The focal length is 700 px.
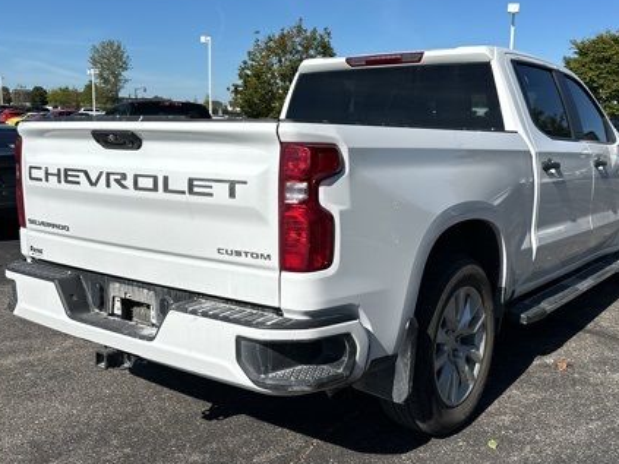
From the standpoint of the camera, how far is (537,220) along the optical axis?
421cm

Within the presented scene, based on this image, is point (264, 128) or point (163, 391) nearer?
point (264, 128)

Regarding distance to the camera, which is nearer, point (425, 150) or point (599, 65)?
point (425, 150)

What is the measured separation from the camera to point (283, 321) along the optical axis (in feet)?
8.89

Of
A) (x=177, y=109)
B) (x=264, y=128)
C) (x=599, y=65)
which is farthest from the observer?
(x=599, y=65)

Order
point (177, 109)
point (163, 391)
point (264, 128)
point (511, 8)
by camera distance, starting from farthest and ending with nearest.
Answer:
point (511, 8) → point (177, 109) → point (163, 391) → point (264, 128)

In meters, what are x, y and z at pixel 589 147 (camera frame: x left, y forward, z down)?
(-2.06, 5.08, -0.63)

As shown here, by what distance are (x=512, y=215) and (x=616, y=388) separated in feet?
4.32

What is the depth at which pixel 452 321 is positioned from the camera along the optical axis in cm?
355

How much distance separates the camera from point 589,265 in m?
5.47

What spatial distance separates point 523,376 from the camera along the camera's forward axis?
442cm

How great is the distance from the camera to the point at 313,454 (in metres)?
3.40

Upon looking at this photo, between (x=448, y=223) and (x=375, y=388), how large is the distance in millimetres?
829

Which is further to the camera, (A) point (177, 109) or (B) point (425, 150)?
(A) point (177, 109)

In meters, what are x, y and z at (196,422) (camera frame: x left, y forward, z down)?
(0.59, 3.76, 1.00)

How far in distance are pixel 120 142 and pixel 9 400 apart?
5.86ft

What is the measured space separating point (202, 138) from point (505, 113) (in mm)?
2097

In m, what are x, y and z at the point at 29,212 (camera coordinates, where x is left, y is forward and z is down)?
(1.53, 3.88, -0.11)

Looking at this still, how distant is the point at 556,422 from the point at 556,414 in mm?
97

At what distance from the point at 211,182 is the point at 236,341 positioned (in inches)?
25.7

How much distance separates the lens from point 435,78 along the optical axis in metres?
4.42

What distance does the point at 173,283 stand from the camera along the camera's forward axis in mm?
3105

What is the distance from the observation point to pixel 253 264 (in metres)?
2.79
